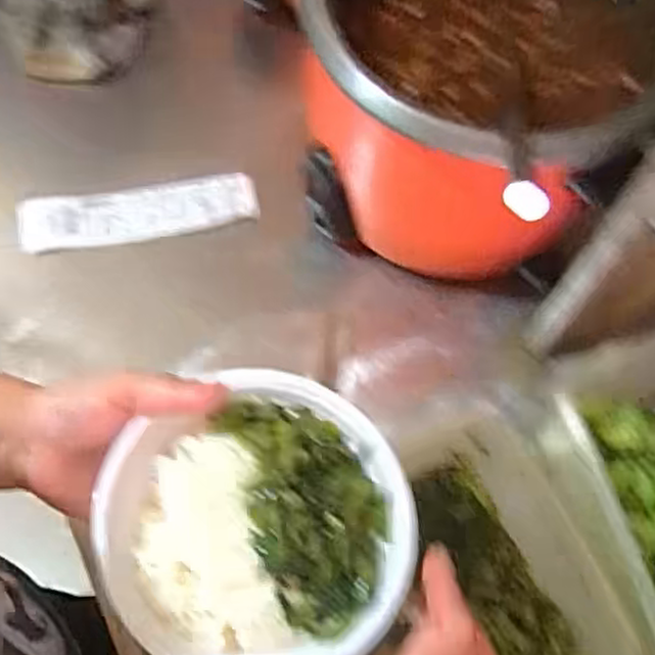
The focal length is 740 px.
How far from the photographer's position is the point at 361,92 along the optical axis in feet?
1.774

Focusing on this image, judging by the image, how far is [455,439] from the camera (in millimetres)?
588

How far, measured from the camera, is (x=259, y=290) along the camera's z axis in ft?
2.434

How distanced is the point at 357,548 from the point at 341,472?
0.041 metres

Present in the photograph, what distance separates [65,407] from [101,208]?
368mm

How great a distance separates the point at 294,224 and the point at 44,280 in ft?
0.841

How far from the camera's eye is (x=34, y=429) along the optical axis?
1.264ft

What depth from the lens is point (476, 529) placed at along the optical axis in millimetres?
568

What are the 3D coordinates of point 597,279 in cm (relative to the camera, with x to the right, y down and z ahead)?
(19.5, -3.0, 57.1)

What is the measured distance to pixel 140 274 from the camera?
74.4 centimetres

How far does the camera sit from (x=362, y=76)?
53.3 centimetres

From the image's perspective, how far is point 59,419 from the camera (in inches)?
15.24

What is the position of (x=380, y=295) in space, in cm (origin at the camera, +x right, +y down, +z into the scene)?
(4.7, -2.4, 72.1)

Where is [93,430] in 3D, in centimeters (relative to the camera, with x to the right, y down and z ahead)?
(-12.8, 5.8, 38.8)

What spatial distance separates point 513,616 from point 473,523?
0.245ft

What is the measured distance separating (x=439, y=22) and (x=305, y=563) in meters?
0.466

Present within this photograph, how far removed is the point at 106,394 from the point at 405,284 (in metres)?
0.384

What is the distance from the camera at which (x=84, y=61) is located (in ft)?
2.479
